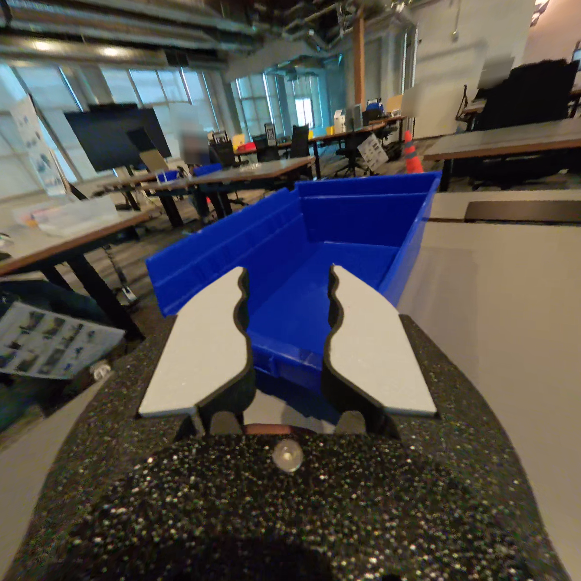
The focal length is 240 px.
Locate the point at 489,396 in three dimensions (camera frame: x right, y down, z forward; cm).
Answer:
(13.9, 7.4, 17.1)

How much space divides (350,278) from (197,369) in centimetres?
7.7

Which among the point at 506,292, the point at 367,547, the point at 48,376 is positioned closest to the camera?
the point at 367,547

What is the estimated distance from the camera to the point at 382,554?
0.04m

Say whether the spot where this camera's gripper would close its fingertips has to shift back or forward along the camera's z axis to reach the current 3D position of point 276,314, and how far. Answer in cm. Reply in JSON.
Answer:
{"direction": "forward", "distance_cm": 14.7}

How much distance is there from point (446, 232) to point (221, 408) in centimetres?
43.1

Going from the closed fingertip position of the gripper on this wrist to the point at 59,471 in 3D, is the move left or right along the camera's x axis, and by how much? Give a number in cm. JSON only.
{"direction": "left", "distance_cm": 4.8}

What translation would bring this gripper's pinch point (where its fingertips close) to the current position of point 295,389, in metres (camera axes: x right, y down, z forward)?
(0.004, 0.092, 0.059)

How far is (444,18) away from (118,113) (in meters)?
6.76

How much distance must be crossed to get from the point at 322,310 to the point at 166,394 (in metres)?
0.23

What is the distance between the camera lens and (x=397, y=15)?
4.97m

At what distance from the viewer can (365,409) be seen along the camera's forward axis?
2.57 inches

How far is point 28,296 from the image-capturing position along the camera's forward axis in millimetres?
1085

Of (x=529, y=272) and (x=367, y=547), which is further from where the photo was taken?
(x=529, y=272)

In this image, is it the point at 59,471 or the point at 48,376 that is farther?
the point at 48,376

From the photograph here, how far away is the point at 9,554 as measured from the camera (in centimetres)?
14.5

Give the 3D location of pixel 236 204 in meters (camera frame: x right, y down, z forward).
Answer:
(-0.903, -1.435, 4.077)

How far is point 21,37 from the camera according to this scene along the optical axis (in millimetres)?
3803

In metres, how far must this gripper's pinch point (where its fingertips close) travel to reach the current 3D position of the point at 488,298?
0.23

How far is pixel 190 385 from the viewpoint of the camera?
2.66 inches

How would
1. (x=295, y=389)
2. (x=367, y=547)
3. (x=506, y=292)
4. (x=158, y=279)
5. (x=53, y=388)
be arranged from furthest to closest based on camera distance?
(x=53, y=388) > (x=506, y=292) > (x=158, y=279) > (x=295, y=389) > (x=367, y=547)

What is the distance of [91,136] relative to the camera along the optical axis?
433.9cm

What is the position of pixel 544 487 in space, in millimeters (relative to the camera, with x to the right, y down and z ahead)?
(134, 104, 129)

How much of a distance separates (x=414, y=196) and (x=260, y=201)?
20.5cm

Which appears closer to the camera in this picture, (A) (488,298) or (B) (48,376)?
(A) (488,298)

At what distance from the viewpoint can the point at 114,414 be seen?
0.06 metres

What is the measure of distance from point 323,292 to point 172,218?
4.07 m
